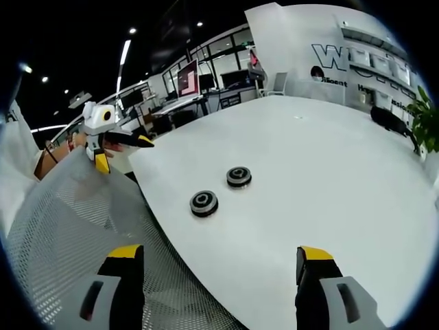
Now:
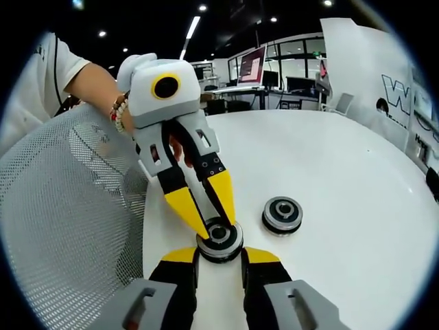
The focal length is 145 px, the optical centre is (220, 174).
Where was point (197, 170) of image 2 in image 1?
moved
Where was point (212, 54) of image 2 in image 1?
[146, 73]
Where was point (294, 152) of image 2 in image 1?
[238, 140]
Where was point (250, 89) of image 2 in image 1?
[191, 101]
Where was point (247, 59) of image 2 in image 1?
[182, 74]
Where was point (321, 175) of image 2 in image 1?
[260, 148]
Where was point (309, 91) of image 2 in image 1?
[244, 81]
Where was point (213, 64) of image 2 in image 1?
[149, 83]
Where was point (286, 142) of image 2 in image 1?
[230, 135]
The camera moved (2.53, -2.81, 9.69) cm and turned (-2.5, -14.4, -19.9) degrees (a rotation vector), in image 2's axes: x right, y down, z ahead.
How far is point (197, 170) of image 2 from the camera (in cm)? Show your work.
Match in image 1: it moved, so can't triangulate
Estimated depth ≈ 13.9 cm
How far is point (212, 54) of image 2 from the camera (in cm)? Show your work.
Match in image 1: (146, 73)
Lens distortion: too large to triangulate
Estimated depth ≈ 336.0 cm
